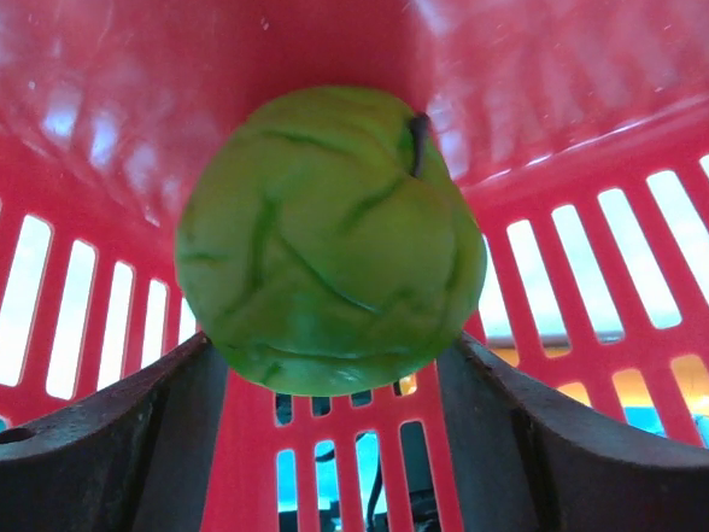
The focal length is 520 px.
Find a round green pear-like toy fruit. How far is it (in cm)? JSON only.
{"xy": [329, 245], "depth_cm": 9.8}
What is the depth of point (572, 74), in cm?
12.9
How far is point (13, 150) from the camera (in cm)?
12.7
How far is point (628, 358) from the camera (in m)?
0.133
